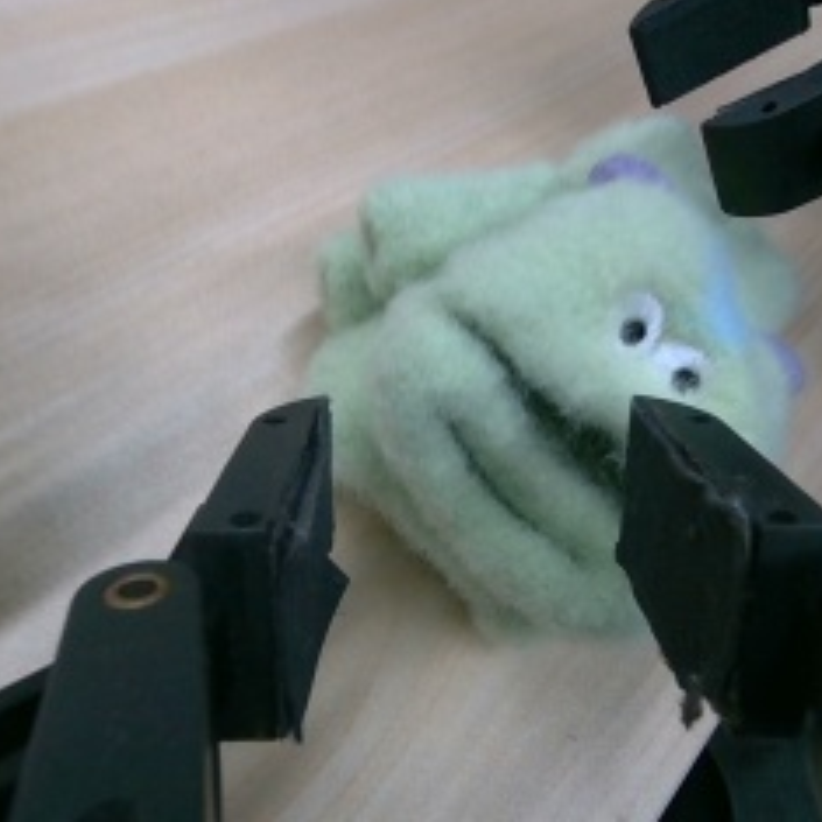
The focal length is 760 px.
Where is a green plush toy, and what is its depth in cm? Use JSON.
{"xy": [550, 288], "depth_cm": 11.8}
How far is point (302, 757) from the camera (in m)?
0.121
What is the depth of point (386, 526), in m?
0.145
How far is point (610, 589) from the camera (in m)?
0.126
